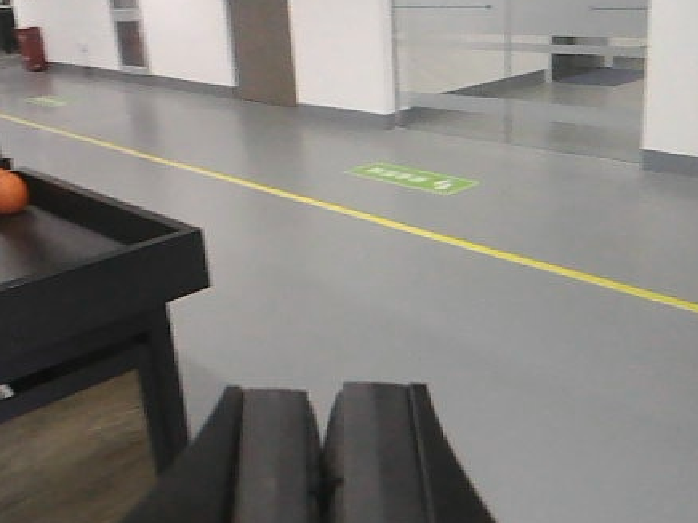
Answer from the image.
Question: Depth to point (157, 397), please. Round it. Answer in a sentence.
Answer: Point (157, 397) appears at a camera distance of 1.3 m.

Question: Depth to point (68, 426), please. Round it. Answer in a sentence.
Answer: Point (68, 426) appears at a camera distance of 1.2 m.

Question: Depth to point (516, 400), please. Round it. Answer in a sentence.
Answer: Point (516, 400) appears at a camera distance of 2.2 m.

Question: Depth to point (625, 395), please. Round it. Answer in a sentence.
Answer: Point (625, 395) appears at a camera distance of 2.2 m.

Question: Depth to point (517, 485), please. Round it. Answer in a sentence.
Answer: Point (517, 485) appears at a camera distance of 1.8 m.

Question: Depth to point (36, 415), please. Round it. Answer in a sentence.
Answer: Point (36, 415) appears at a camera distance of 1.2 m.

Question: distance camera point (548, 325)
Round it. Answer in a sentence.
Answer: Point (548, 325) sits 2.6 m from the camera.

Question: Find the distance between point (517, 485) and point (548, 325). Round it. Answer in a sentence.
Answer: The direct distance between point (517, 485) and point (548, 325) works out to 0.8 m.

